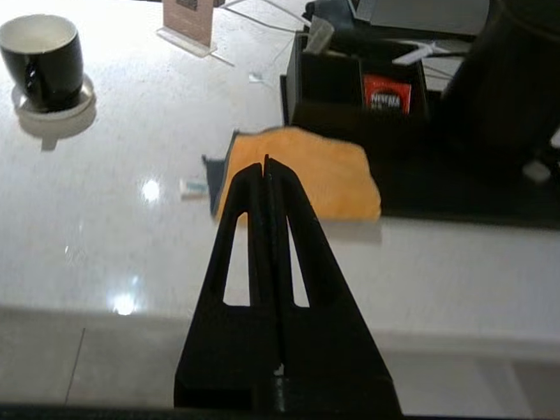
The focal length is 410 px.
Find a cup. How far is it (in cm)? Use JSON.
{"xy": [37, 38], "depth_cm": 49.7}
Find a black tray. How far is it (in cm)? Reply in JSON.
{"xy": [431, 190], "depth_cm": 47.1}
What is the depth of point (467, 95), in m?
0.468
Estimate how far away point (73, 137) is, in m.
0.493
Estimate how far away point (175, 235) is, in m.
0.417
